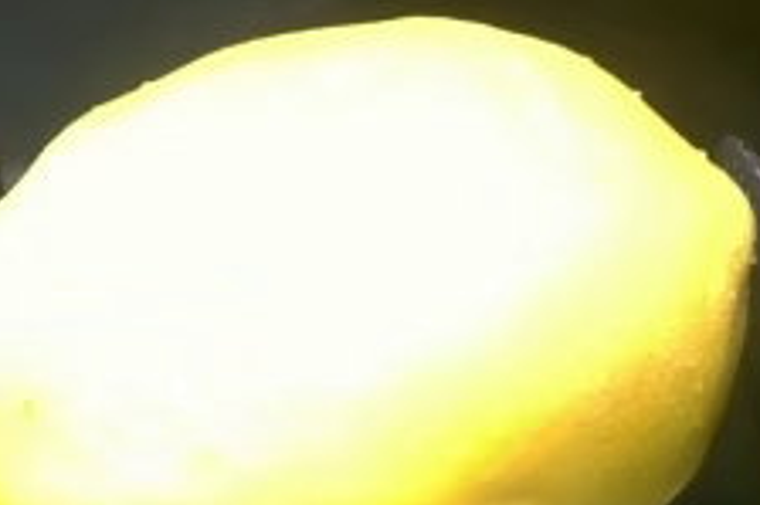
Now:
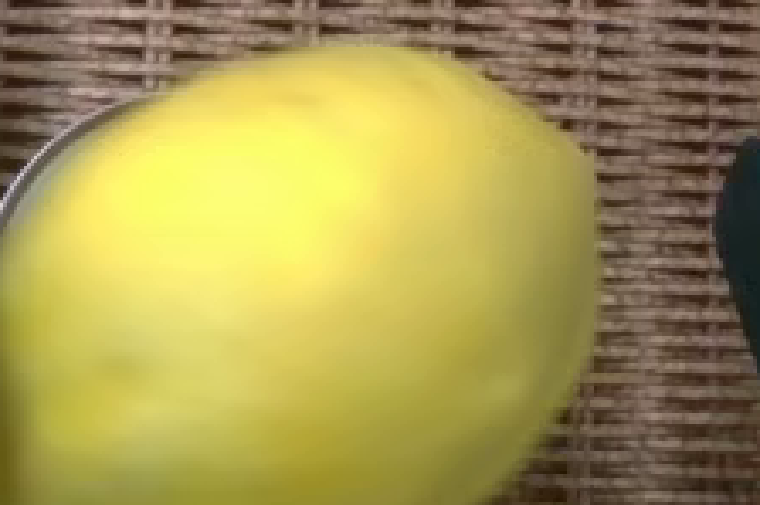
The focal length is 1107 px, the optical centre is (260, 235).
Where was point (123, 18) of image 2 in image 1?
out of view
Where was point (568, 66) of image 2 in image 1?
out of view
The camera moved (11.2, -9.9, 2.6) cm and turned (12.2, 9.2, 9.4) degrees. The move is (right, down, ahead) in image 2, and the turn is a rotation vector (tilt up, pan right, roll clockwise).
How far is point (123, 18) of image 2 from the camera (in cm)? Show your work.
Same point in image 1: out of view, so can't triangulate
Estimated depth: about 21.4 cm
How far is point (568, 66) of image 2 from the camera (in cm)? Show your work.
Same point in image 1: out of view, so can't triangulate
Estimated depth: about 22.8 cm
